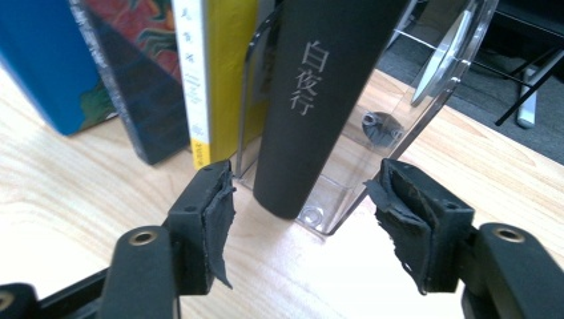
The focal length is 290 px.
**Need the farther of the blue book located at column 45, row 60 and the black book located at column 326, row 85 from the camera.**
the blue book

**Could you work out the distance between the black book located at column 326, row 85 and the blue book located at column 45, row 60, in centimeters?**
18.9 centimetres

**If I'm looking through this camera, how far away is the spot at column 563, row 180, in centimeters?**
28.0 centimetres

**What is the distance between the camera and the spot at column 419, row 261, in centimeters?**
7.6 centimetres

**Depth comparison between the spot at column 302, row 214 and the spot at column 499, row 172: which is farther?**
the spot at column 499, row 172

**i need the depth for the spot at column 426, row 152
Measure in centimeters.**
27.1 centimetres

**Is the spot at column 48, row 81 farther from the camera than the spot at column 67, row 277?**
yes

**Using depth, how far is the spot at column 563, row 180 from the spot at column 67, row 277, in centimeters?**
41.8 centimetres

